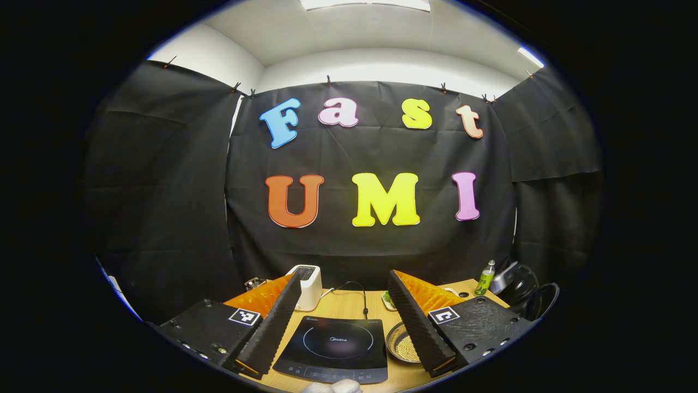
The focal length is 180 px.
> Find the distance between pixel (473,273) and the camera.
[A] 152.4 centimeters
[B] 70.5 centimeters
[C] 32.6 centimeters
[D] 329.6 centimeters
[B] 70.5 centimeters
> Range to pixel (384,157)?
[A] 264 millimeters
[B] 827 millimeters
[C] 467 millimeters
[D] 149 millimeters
[B] 827 millimeters
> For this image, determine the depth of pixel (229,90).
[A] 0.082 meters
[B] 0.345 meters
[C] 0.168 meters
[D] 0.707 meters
[D] 0.707 meters
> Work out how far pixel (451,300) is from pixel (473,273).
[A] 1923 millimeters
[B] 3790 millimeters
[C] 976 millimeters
[C] 976 millimeters
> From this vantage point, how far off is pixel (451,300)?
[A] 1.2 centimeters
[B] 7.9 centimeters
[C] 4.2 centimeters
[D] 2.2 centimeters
[B] 7.9 centimeters
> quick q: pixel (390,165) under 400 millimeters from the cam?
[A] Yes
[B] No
[B] No
